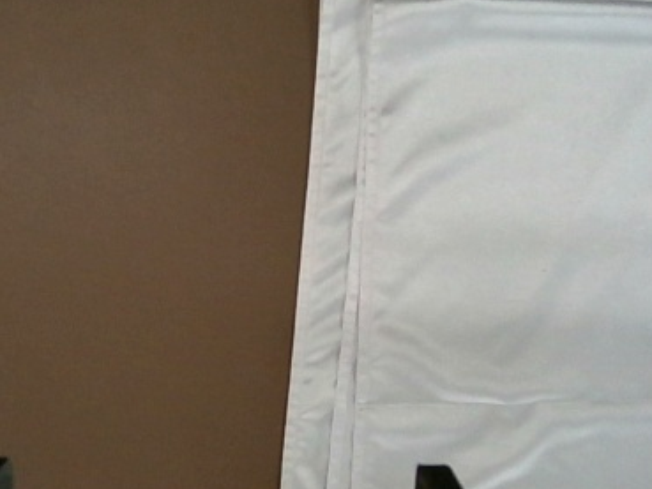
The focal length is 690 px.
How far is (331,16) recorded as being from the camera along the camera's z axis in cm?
58.2

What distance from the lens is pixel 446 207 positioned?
0.608 m

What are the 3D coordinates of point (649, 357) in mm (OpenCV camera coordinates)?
(287, 101, 640)

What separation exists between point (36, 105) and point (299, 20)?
239 mm

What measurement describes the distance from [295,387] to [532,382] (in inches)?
8.32

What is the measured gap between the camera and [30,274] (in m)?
0.583

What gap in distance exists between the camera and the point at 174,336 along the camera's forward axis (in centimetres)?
60.0

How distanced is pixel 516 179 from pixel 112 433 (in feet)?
1.389

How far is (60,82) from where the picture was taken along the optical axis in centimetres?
57.0

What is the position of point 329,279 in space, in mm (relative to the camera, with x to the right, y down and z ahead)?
(2, 31, 605)

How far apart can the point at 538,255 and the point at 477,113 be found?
135 millimetres

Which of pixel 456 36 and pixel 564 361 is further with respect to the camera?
pixel 564 361

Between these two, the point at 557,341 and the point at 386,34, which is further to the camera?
the point at 557,341

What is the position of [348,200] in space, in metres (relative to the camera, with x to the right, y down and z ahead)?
(0.019, -0.039, 0.600)

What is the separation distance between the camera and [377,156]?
0.598m

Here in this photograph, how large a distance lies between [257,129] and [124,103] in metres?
0.117

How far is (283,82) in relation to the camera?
0.587 meters

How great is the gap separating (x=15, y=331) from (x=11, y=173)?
14.0 centimetres

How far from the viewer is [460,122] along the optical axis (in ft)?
1.974

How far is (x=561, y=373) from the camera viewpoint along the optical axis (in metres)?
0.634
